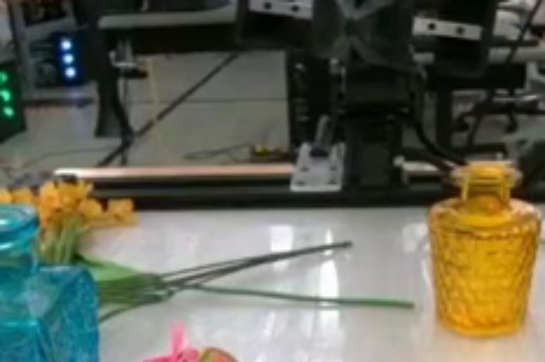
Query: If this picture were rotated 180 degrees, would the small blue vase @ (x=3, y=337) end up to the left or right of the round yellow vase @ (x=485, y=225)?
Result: right
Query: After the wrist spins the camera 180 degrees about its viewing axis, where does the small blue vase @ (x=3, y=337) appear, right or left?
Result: right
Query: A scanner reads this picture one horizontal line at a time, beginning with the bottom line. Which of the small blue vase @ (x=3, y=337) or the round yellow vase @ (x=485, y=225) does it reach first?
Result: the small blue vase
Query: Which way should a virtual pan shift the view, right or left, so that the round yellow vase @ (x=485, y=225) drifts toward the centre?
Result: right
